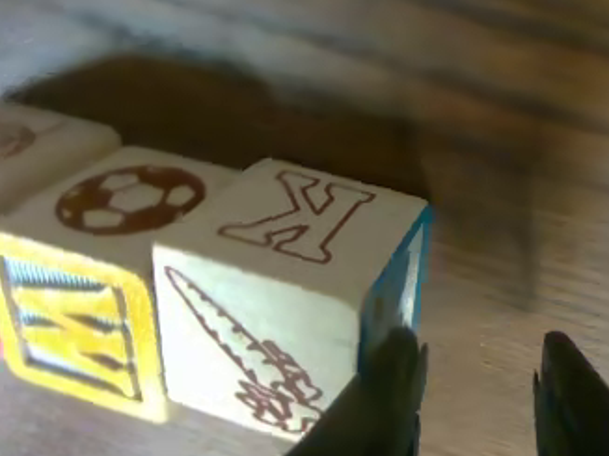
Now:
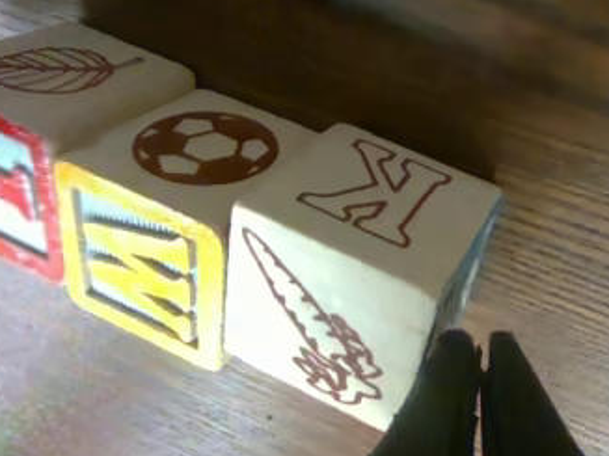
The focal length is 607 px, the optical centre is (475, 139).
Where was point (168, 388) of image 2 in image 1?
[92, 438]
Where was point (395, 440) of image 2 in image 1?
on the gripper
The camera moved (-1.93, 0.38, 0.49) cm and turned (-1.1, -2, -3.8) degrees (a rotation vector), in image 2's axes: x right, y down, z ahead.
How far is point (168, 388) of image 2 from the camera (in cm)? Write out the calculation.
Same point in image 1: (92, 438)
Lens distortion: small
Without the rotation = (92, 438) rotated by (1.1, 2, 3.8) degrees = (106, 393)
Shift in x = 106 − 168 = -62 px
Pixels from centre = 106 − 475 = -369 px
Depth = (focal length × move right − pixels from centre × move ahead) ÷ shift = (607 × (-1.93) − (-369) × 0.49) ÷ (-62) = (-1171.51 − (-180.81)) ÷ (-62) = -990.7 ÷ (-62) = 16.0 cm
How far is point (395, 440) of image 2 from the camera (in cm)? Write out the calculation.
Same point in image 1: it moves with the camera, so can't triangulate
Depth ≈ 6.1 cm
